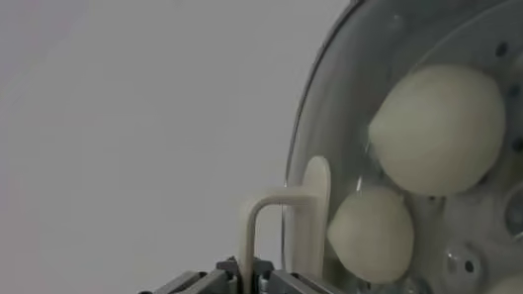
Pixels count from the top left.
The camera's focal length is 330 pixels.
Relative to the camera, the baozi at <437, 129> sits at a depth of 18.4 cm.
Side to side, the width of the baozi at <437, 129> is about 7.2 cm.
